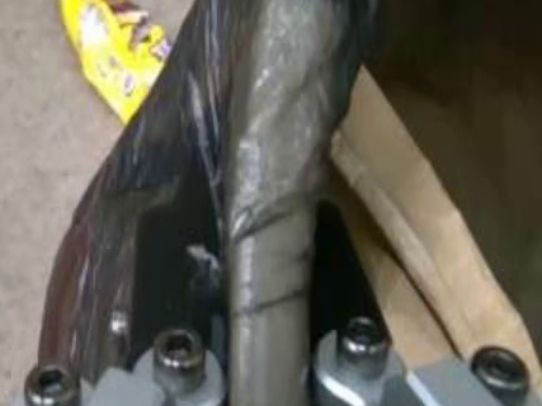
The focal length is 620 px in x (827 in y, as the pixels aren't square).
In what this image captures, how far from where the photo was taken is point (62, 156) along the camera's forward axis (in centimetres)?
46.7

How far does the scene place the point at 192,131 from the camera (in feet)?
0.457

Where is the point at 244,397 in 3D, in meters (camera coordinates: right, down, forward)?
(-0.004, 0.022, 0.093)

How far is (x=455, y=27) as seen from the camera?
0.208 m

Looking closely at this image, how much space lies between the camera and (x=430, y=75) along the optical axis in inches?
8.47

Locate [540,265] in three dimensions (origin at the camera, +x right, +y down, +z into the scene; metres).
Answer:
(0.090, 0.016, 0.234)

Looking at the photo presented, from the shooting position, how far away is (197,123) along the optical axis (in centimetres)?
13.8

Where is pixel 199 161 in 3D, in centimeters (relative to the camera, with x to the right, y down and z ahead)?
(-1.6, -0.7, 13.6)

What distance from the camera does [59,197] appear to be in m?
0.449

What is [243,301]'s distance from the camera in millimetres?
96

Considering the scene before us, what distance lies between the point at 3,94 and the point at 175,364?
44.9 cm

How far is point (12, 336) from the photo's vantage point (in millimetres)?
393

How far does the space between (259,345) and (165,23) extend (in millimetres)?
485

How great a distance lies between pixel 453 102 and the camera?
0.220m
